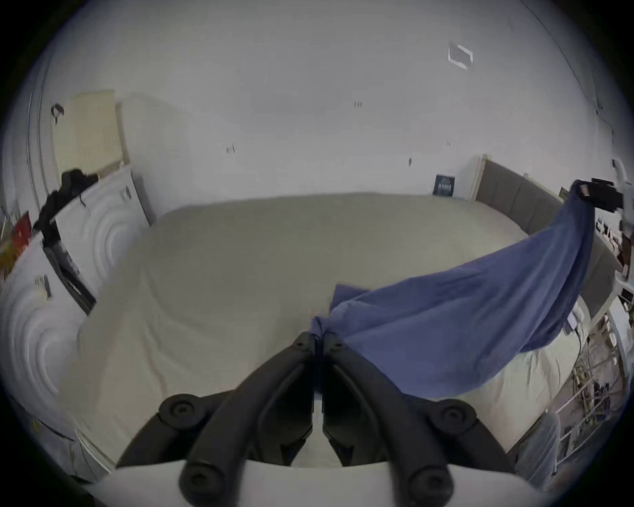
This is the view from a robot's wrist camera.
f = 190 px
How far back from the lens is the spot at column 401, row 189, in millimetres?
roughly 1046 millimetres
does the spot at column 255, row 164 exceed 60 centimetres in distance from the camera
yes
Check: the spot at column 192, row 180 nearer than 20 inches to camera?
no
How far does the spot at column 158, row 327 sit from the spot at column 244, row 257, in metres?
roughly 0.319 metres
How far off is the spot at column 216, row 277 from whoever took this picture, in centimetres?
roughly 48.3 centimetres
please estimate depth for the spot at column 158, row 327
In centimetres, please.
roughly 34.2 centimetres
